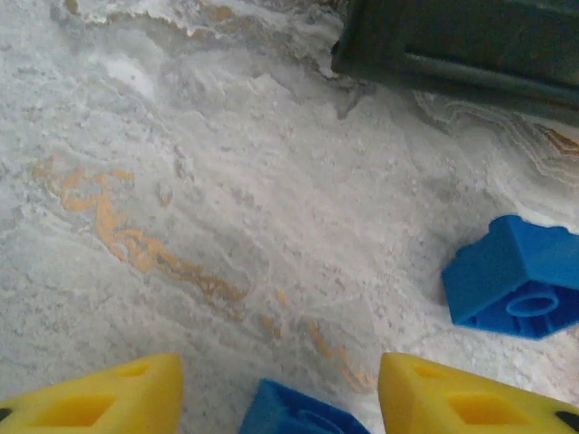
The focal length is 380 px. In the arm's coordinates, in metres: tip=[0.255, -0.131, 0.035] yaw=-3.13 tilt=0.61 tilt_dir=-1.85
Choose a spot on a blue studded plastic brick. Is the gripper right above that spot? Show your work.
Blue studded plastic brick: at (511, 284)
Spot straight below the gripper: (265, 357)
Offset right in the image: about 0.059 m
Offset up in the image: about 0.021 m
Image right, in the arm's axes = (cos(yaw), sin(yaw)) = (cos(-3.13), sin(-3.13)) = (-1.000, -0.012)
Image up, in the arm's axes = (-sin(yaw), cos(yaw)) = (0.012, -1.000)
Move = offset right * image right + offset up * image up = 0.059 * (-1.000, -0.012) + 0.021 * (0.012, -1.000) = (-0.059, -0.022) m
Goal = tip + move = (0.255, -0.131) + (-0.059, -0.022) = (0.196, -0.153) m
Length of the move = sqrt((-0.059)^2 + (-0.022)^2) = 0.063 m
Lined up (within 0.02 m)? 0.063 >= 0.02, so no
